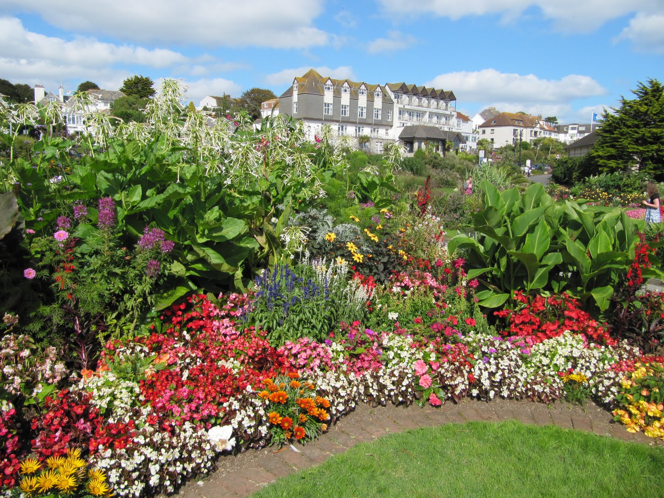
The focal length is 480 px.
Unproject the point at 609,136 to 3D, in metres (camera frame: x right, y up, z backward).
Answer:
(15.60, 6.34, -27.28)

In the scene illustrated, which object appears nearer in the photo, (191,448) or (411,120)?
(191,448)

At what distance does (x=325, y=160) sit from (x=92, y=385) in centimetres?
522

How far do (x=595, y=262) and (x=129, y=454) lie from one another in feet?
14.0

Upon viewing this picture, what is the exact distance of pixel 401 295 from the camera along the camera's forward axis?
17.1 ft

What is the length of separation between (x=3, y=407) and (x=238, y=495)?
4.52 ft

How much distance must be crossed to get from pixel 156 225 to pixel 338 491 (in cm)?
249

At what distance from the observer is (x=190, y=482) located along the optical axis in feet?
9.44

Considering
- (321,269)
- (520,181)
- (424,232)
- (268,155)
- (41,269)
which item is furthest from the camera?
(520,181)

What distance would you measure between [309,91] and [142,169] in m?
61.5

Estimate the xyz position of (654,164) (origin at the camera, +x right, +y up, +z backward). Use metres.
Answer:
(16.96, 4.46, -25.47)

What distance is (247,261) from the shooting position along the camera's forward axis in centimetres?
492

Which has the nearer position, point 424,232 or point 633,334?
point 633,334

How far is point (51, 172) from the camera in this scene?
4566 mm

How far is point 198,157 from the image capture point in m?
4.55

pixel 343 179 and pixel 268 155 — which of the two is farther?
pixel 343 179

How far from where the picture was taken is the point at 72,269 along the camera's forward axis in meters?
3.58

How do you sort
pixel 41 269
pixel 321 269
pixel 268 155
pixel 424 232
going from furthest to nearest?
pixel 424 232 > pixel 268 155 > pixel 321 269 > pixel 41 269

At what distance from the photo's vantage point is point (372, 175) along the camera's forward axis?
7430mm

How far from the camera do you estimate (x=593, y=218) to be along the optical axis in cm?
536

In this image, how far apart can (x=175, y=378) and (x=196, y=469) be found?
2.19ft

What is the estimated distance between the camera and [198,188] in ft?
13.7

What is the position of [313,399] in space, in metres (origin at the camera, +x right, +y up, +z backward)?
(-0.13, -1.08, -3.46)
